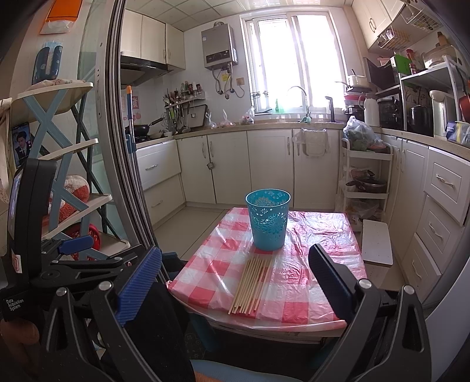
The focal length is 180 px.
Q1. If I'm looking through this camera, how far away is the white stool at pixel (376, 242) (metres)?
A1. 0.653 metres

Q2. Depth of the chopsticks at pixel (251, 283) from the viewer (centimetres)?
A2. 40.7 centimetres

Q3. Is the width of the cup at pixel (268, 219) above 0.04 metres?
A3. yes

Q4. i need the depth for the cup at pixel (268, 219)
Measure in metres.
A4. 0.471 metres

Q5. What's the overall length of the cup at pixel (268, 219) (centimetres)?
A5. 19.5 centimetres

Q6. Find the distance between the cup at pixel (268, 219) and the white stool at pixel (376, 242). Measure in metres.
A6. 0.640 metres

